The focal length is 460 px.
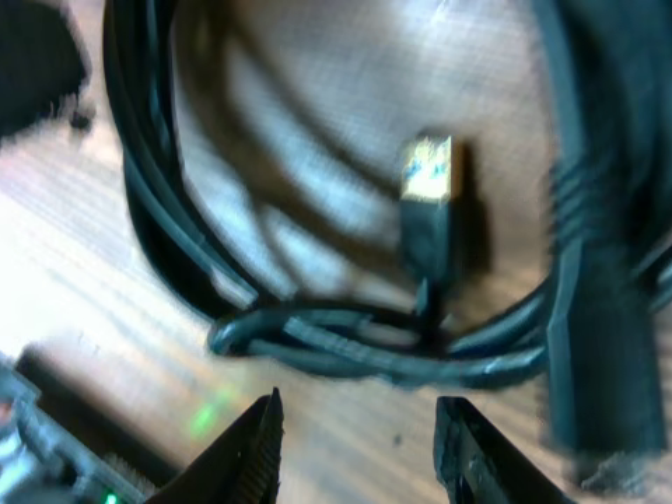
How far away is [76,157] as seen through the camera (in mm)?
182

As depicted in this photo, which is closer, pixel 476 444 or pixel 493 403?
pixel 476 444

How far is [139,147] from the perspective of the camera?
4.61 inches

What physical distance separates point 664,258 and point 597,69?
0.106ft

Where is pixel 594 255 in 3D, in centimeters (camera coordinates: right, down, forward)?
(4.1, 0.1, 6.8)

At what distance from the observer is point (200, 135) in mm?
136

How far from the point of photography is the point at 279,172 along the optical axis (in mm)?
125

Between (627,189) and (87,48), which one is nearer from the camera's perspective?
(627,189)

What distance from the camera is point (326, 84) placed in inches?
4.09

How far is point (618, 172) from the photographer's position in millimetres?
68

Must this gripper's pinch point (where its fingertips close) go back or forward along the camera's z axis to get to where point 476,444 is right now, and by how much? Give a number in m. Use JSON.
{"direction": "back", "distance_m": 0.026}

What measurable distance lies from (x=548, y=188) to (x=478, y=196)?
1.4cm

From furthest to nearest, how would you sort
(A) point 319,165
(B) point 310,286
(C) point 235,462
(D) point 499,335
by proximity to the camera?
1. (B) point 310,286
2. (A) point 319,165
3. (D) point 499,335
4. (C) point 235,462

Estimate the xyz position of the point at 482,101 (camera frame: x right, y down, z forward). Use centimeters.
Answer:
(2.8, -2.9, 8.6)

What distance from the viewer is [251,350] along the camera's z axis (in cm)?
11.9

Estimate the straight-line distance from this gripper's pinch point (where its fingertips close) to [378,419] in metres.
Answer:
0.062

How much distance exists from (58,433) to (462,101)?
0.332 m

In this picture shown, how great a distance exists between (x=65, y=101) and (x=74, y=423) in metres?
0.286

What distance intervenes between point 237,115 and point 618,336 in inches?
4.06

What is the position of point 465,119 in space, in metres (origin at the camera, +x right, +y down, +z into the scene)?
(0.026, -0.027, 0.090)

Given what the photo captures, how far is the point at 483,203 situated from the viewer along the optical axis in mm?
96

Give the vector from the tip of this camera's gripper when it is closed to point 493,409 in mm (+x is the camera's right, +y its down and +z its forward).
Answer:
(37, 8, 26)

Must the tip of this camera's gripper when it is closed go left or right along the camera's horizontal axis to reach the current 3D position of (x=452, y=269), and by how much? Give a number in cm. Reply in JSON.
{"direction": "right", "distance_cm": 2.0}

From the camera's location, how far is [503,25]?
0.078m

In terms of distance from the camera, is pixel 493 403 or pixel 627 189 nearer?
pixel 627 189

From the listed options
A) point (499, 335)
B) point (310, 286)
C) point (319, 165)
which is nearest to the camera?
point (499, 335)

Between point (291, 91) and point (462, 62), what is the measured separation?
43 mm
